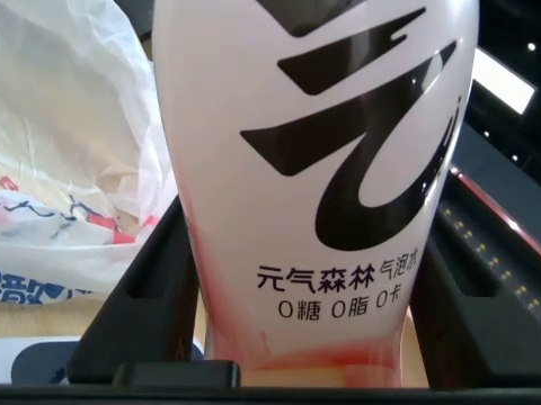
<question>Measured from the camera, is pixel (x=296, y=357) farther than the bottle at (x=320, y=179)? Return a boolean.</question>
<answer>true</answer>
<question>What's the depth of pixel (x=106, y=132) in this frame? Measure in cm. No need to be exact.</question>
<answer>Around 38 cm.</answer>
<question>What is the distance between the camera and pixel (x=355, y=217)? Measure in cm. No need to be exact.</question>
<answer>About 7 cm.</answer>
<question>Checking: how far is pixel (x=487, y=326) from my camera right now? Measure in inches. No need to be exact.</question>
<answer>I'd estimate 3 in.</answer>
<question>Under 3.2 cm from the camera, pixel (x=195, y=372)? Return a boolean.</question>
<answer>false</answer>
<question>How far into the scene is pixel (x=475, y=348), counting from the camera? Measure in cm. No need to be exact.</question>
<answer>Maybe 7 cm.</answer>
